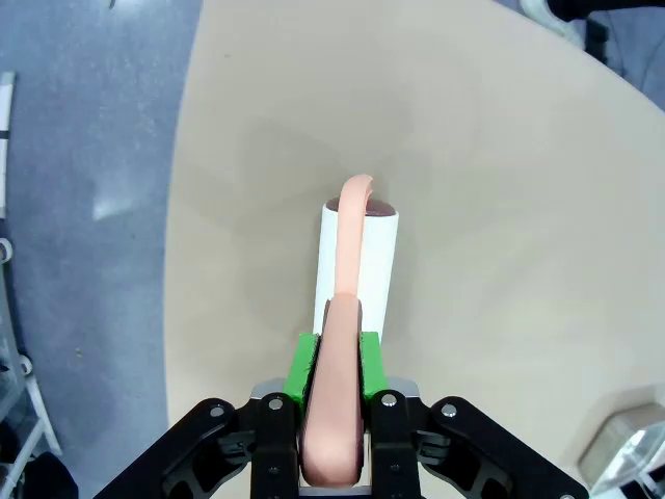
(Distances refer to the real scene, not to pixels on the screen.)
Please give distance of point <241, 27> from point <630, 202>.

35.7 cm

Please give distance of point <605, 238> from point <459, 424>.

29.1 cm

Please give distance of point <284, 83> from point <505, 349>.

27.4 cm

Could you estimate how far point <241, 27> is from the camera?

19.4 cm

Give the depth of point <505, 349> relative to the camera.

29.9 cm

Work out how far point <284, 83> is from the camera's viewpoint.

20.9 cm

